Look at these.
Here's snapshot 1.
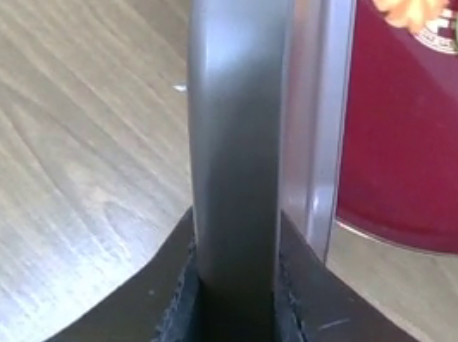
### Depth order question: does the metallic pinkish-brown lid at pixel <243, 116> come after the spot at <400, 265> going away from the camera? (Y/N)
N.

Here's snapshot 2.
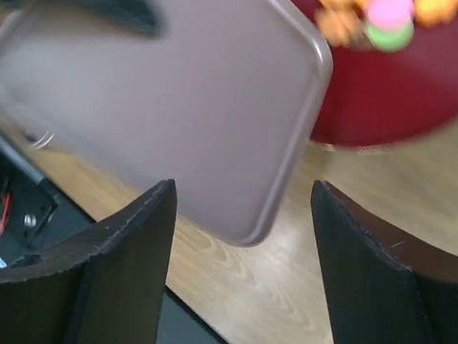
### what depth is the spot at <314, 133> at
40.2 centimetres.

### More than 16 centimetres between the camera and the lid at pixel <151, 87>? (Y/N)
Y.

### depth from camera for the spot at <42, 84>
19.5 centimetres.

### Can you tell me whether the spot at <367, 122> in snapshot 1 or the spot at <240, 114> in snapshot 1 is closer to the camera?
The spot at <240, 114> in snapshot 1.

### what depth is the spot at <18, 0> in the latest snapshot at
19.3 centimetres.

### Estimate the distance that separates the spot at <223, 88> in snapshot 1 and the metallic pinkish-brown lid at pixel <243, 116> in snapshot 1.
0.5 centimetres.

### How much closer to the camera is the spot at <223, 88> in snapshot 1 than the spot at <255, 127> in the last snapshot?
17.7 centimetres.

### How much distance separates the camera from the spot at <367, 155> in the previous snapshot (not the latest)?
38.5 centimetres.

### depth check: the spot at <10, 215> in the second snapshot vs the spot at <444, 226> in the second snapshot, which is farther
The spot at <10, 215> in the second snapshot.

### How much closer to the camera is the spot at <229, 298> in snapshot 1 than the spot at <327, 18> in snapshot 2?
30.1 centimetres.

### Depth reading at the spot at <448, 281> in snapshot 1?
37.5 centimetres.

